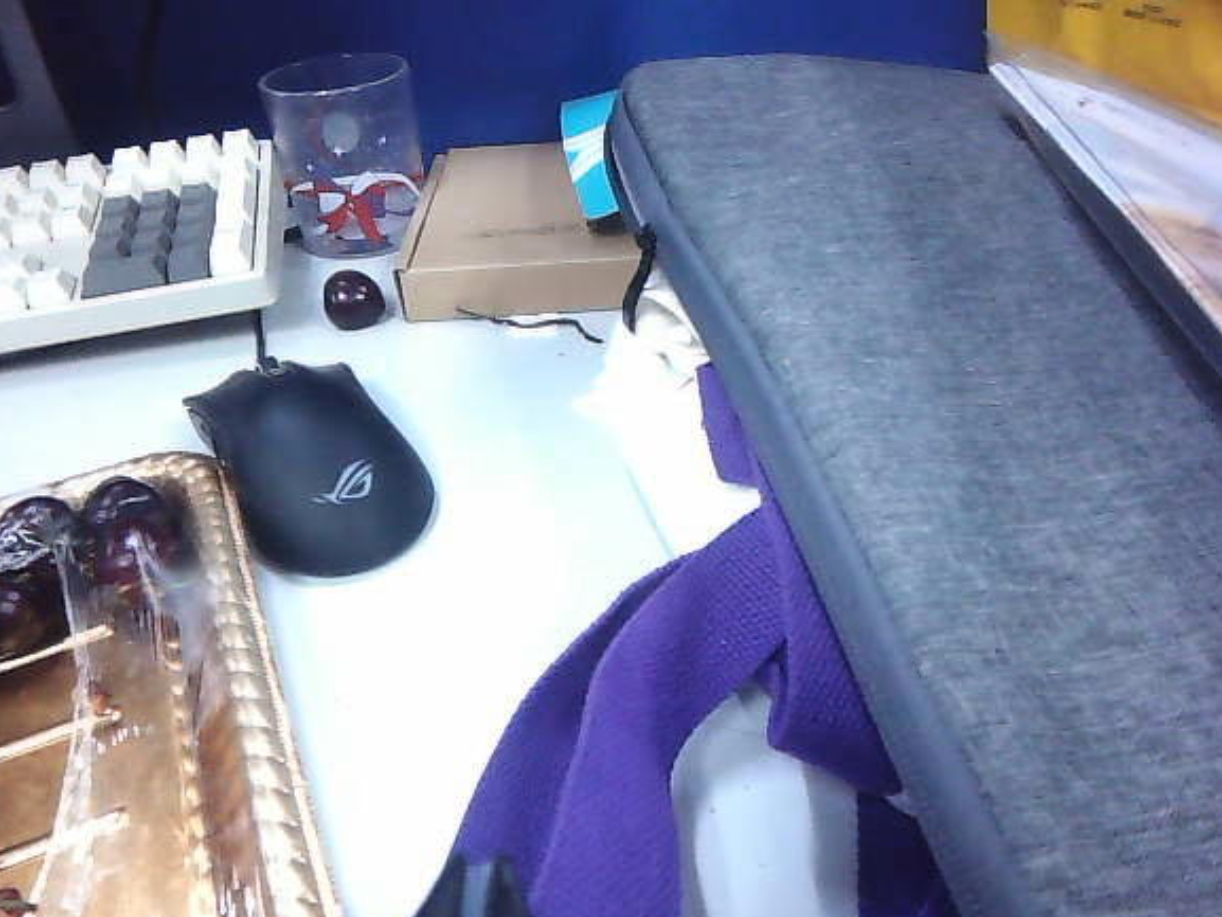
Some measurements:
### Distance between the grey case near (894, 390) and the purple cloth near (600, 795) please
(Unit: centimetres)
11.1

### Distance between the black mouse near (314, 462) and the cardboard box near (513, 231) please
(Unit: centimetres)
19.6

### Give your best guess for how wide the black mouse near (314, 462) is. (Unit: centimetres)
5.9

